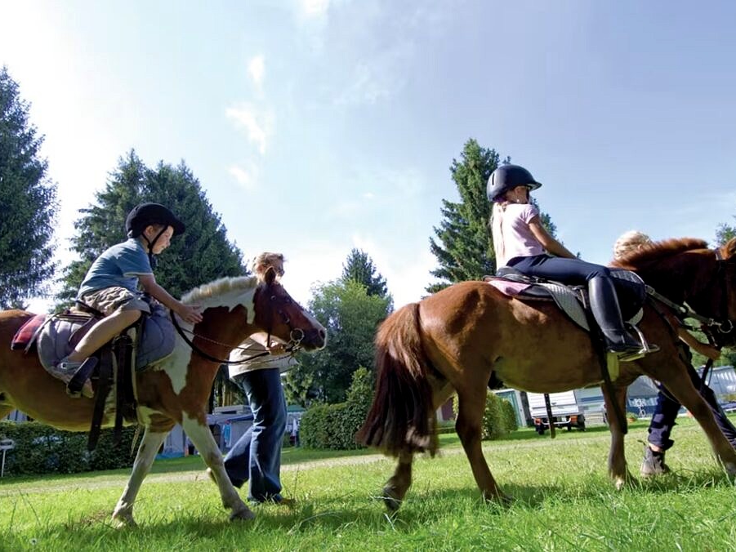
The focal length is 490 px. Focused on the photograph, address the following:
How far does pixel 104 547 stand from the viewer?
2736mm

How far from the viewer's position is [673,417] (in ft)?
17.4

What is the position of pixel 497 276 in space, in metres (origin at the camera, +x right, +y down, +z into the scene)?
(1.22, 0.00, 4.64)

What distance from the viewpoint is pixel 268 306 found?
4741mm

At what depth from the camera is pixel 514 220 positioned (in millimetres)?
4593

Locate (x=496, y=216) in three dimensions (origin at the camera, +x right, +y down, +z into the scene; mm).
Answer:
(1299, -601, 4966)

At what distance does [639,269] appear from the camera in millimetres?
5012

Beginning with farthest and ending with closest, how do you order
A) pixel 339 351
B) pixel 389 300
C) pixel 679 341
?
pixel 389 300, pixel 339 351, pixel 679 341

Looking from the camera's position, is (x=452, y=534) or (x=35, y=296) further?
(x=35, y=296)

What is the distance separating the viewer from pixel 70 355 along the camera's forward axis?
385 cm

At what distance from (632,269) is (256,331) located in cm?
384

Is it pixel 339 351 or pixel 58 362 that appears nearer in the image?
pixel 58 362

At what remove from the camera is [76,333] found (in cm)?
401

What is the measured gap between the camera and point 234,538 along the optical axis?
9.44ft

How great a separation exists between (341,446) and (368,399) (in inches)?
90.9

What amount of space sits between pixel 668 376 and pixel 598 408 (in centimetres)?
2416

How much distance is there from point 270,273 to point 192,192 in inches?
1185

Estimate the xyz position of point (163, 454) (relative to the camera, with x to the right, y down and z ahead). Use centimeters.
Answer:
(-1227, 1072, 2886)

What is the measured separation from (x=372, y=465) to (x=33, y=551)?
24.6 feet

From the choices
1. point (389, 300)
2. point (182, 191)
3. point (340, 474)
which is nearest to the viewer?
point (340, 474)

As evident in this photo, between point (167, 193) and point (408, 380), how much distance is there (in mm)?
30717

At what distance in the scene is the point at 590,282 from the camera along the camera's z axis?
4232mm

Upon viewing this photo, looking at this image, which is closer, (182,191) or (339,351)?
(182,191)
